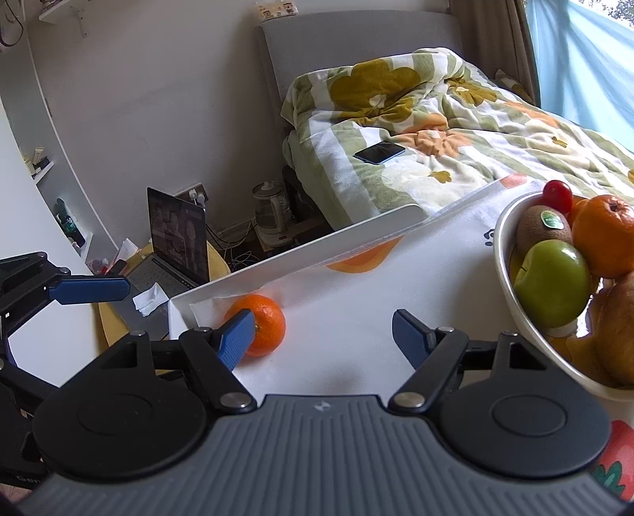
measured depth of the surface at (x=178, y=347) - 3.2 in
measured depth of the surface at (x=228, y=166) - 46.2 in
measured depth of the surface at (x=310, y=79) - 33.6 in
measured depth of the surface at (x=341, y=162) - 28.5 in
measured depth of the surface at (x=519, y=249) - 7.3 in
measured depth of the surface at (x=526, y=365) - 2.7 in
